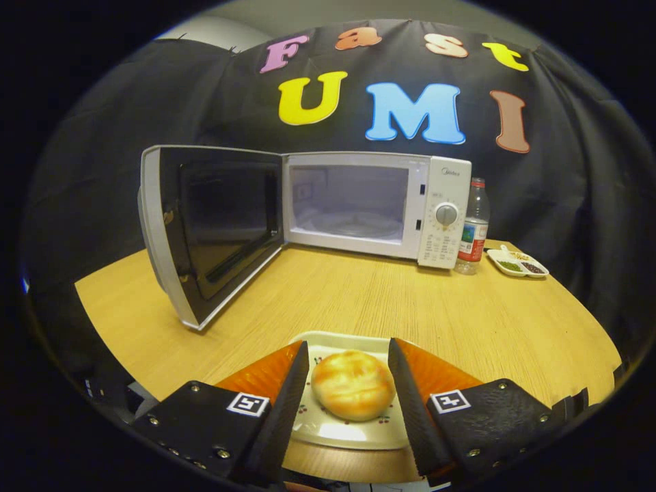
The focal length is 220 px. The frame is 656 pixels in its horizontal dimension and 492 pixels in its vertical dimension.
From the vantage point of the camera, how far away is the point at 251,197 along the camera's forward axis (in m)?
0.367

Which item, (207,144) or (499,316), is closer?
(499,316)

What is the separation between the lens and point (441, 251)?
39.4cm

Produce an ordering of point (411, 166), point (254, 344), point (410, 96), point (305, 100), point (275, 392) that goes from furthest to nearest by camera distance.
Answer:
point (305, 100)
point (410, 96)
point (411, 166)
point (254, 344)
point (275, 392)

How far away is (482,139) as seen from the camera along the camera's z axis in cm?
54.3

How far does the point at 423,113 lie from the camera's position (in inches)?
23.32

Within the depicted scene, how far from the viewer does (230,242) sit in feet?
1.064

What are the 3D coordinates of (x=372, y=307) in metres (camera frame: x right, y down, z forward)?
(0.063, 0.101, 0.307)

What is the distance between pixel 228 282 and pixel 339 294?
0.172 m

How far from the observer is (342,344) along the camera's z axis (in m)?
0.220

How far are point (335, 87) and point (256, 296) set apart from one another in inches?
35.15

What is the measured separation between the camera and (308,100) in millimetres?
732

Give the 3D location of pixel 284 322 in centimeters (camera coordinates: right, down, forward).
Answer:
(-5.8, 11.2, 27.2)

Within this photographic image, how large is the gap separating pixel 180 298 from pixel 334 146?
29.95 inches

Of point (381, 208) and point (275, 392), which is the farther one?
point (381, 208)

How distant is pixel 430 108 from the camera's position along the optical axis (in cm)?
57.4

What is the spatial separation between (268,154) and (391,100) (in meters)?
0.576
